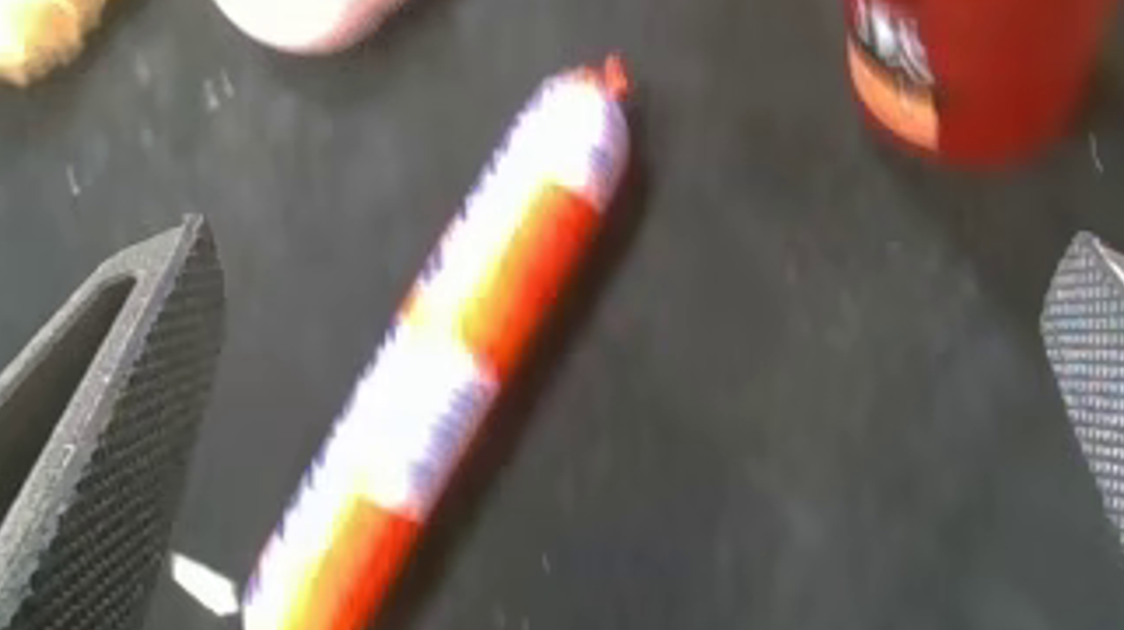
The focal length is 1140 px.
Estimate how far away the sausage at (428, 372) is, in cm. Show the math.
Actual size ~ 3.1 cm
Endpoints: (383, 346), (489, 408)
Apparent size = sqrt((489 - 383)**2 + (408 - 346)**2) = 123 px
Distance = focal length * actual size / apparent size = 1140 * 3.1 / 123 = 28.7 cm
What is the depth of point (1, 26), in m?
0.348
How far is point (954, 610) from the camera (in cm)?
25.3
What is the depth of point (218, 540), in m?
0.310
